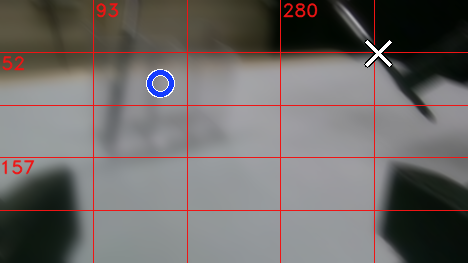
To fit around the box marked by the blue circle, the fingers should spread 13 cm.
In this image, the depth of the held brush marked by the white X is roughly 32 cm.
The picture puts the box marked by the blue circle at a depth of 28 cm.
